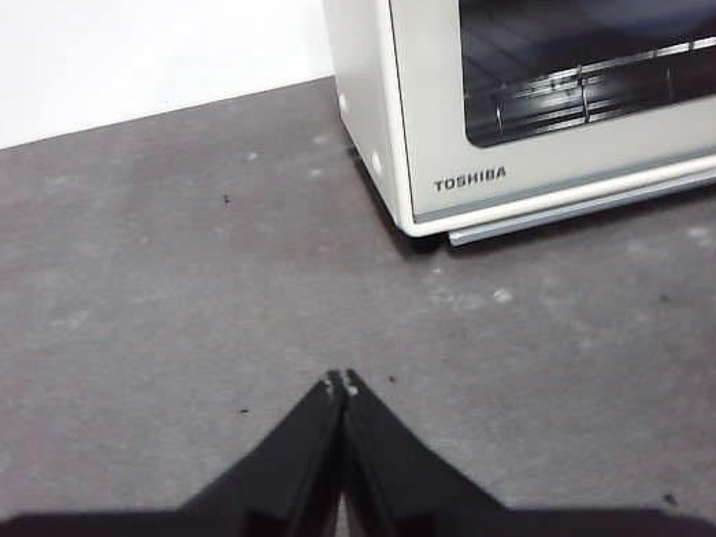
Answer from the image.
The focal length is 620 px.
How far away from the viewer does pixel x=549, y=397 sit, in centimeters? 28.0 cm
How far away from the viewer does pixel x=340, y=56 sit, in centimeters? 44.3 cm
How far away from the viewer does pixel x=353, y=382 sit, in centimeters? 12.5 cm
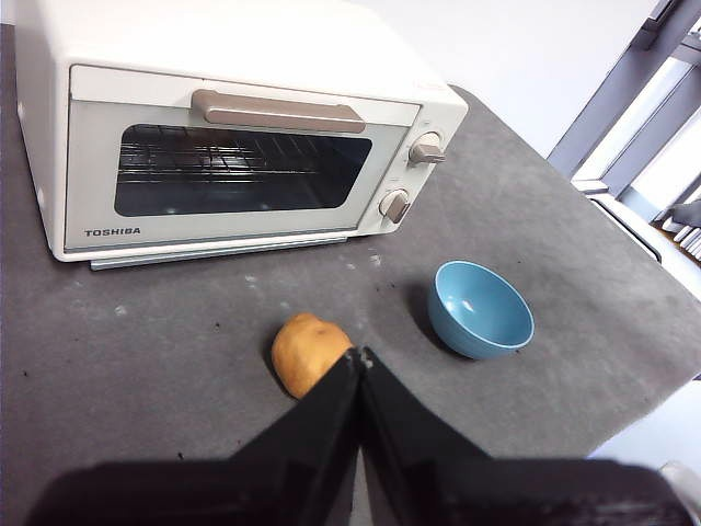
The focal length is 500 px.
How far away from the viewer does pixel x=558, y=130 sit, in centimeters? 165.8 cm
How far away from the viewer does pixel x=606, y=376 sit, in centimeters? 62.3 cm
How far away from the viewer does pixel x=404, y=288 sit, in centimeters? 59.0 cm
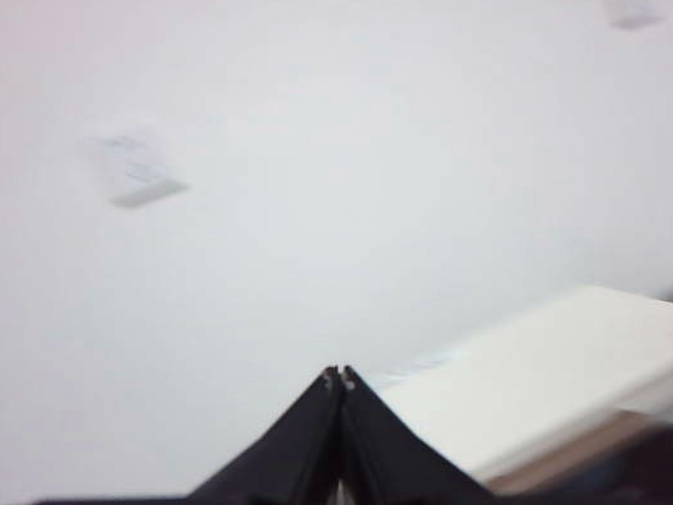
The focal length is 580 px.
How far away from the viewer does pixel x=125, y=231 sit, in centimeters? 73.9 cm
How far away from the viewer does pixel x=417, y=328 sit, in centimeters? 88.6 cm
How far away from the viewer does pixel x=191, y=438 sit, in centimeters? 80.0 cm
